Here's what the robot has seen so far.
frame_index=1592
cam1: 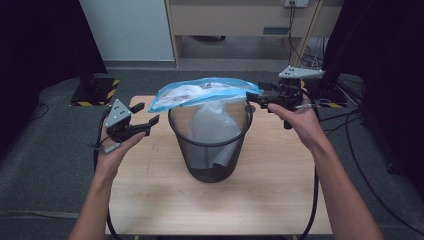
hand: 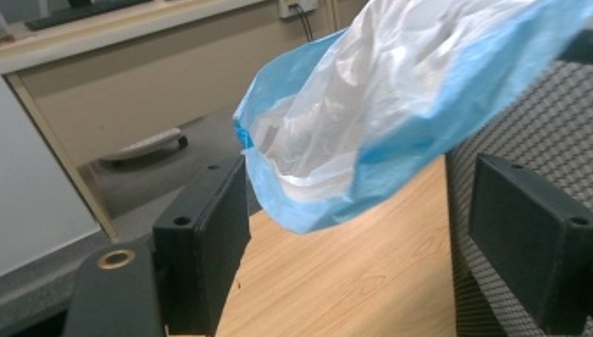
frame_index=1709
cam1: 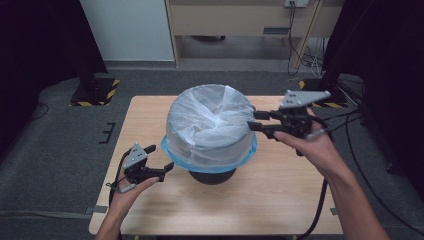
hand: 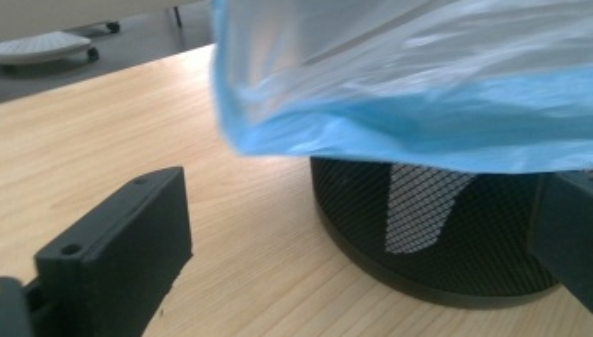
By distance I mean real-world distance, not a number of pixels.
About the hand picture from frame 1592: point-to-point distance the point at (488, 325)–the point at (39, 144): 1.36 metres
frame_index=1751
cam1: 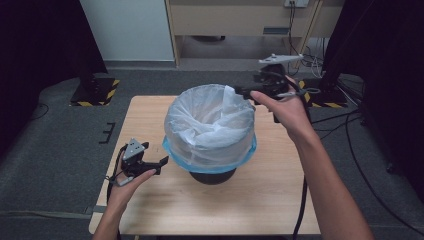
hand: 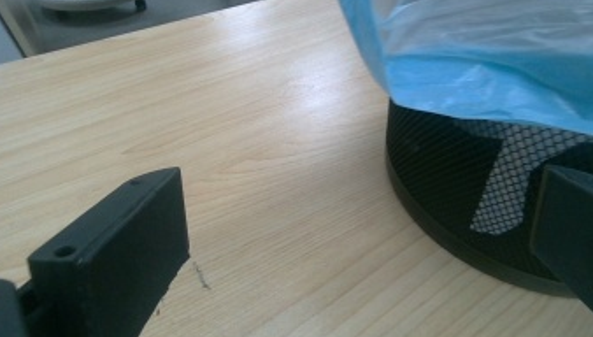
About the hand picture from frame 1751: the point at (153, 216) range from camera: 0.08 metres
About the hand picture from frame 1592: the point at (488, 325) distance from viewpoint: 0.24 metres
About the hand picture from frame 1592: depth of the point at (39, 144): 1.23 metres
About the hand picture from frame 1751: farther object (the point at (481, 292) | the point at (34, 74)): the point at (34, 74)
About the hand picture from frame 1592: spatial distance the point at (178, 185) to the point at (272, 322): 1.44 metres
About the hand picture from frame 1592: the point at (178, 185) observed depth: 1.71 metres
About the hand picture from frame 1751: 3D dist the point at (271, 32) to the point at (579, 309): 0.35 metres
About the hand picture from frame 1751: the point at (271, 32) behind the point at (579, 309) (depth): 0.21 metres
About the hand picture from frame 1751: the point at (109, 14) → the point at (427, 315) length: 2.00 metres
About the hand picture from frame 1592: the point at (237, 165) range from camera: 0.11 metres
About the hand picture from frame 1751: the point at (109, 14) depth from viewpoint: 1.78 metres
